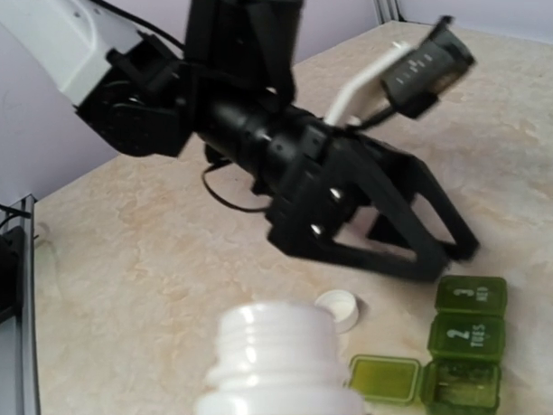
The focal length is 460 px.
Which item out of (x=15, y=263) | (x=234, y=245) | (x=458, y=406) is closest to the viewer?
(x=458, y=406)

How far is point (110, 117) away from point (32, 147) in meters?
0.464

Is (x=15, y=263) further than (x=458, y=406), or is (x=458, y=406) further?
(x=15, y=263)

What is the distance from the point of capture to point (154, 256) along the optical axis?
0.441m

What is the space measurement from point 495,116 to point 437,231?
18.4cm

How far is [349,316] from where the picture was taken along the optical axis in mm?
296

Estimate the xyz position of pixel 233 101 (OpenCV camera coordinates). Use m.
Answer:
(-0.029, -0.072, 0.307)

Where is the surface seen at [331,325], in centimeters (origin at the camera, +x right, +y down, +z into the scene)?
(1.1, 2.4, 9.1)

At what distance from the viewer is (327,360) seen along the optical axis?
0.274ft

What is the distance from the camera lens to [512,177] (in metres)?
0.364

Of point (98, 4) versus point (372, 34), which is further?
point (372, 34)

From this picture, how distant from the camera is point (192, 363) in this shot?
31.6cm

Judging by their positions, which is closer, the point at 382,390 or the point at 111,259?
the point at 382,390

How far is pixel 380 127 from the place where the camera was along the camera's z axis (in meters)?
0.503

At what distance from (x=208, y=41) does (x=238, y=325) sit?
0.775 feet

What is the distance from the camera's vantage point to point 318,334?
3.39 inches

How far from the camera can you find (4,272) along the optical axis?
48.5 centimetres

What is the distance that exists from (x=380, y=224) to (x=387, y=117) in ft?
0.283

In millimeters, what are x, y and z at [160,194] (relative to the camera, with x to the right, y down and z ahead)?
(-139, -15, 542)

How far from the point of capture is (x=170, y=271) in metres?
0.413

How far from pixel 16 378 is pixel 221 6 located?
1.132 ft

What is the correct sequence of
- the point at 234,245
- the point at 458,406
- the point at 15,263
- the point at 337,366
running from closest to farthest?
the point at 337,366 → the point at 458,406 → the point at 234,245 → the point at 15,263

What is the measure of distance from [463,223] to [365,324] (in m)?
0.094
